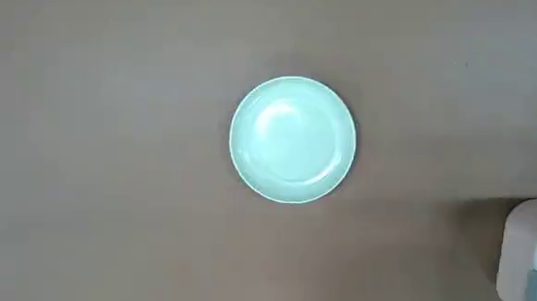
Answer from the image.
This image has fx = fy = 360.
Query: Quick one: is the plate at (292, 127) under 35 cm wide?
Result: Yes
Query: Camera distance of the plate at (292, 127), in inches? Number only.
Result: 22.8
